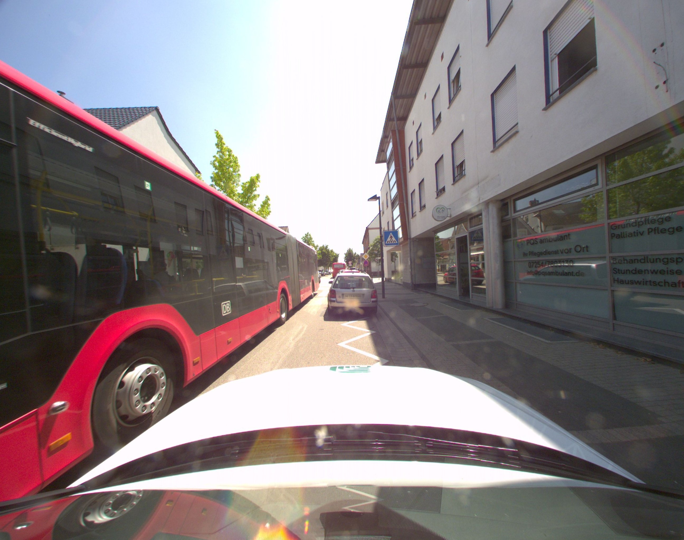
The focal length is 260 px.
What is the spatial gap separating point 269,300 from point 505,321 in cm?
575

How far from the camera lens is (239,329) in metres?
4.48

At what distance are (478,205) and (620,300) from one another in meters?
4.35

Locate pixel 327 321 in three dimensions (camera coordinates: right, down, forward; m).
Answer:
(-0.58, 1.60, 7.82)

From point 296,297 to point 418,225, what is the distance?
8.15 meters

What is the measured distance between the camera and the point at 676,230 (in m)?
3.42

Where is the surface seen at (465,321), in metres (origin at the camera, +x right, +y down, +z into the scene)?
(3.07, 1.35, 6.63)

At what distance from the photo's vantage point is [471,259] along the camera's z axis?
9298 millimetres

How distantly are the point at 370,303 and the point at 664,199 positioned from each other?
6379 mm

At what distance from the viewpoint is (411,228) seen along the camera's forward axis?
1559 cm

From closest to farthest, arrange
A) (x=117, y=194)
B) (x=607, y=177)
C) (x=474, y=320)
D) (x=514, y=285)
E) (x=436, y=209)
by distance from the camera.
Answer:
(x=117, y=194) → (x=607, y=177) → (x=474, y=320) → (x=514, y=285) → (x=436, y=209)

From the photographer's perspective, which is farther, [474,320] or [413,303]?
[413,303]

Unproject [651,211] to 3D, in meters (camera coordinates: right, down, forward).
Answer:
(5.18, -0.96, 4.35)

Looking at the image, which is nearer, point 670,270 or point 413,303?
point 670,270

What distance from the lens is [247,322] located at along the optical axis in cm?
480

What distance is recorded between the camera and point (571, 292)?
5143 mm

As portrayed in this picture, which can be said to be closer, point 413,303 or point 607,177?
point 607,177

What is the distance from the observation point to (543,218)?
9.60m

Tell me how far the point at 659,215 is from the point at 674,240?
39cm

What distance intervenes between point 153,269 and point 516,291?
792 cm

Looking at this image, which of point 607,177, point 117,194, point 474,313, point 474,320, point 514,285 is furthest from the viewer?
point 474,313

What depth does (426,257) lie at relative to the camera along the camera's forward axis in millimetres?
15767

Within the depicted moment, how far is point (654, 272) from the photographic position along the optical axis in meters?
3.74
